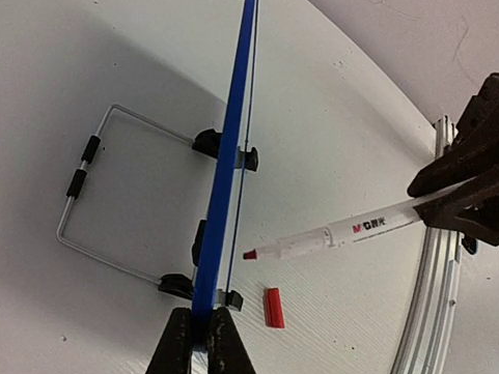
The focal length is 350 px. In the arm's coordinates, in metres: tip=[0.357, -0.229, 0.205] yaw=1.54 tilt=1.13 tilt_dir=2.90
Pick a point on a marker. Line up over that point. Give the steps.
Marker: pixel (361, 228)
Going straight down, the gripper lands at: (101, 343)
Error right in the image: about 0.063 m
Error up in the image: about 0.033 m
Image right, in the arm's axes = (cos(yaw), sin(yaw)) = (cos(1.54), sin(1.54)) = (0.031, 1.000)
Image up, in the arm's axes = (-sin(yaw), cos(yaw)) = (-1.000, 0.031)
Move = error right * image right + error up * image up = 0.063 * (0.031, 1.000) + 0.033 * (-1.000, 0.031) = (-0.031, 0.064) m
Goal = tip + move = (0.357, -0.229) + (-0.031, 0.064) = (0.326, -0.165) m
Length of the move = sqrt((-0.031)^2 + 0.064^2) = 0.071 m
Already lined up (within 0.02 m)? 0.071 >= 0.02, so no
